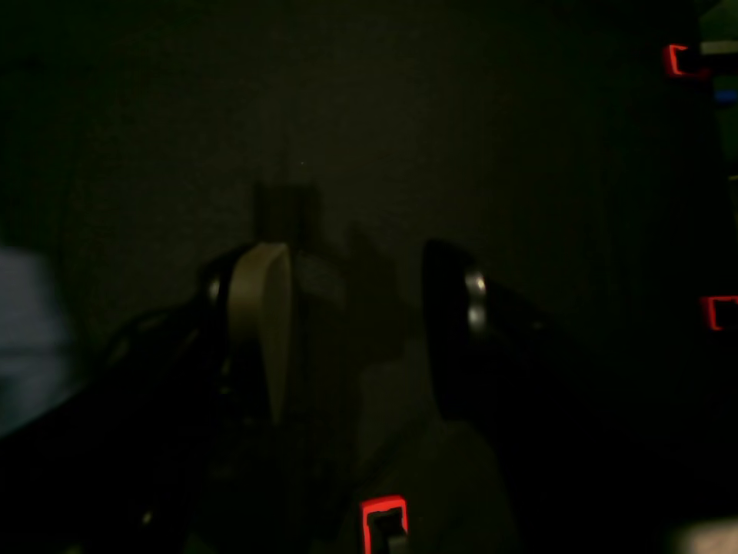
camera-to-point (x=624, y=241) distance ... 346 mm.
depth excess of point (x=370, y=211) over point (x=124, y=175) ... 53 mm.
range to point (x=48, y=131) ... 201 mm.
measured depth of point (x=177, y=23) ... 229 mm.
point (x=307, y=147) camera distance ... 253 mm.
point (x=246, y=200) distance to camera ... 236 mm.
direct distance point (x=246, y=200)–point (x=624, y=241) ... 296 mm.
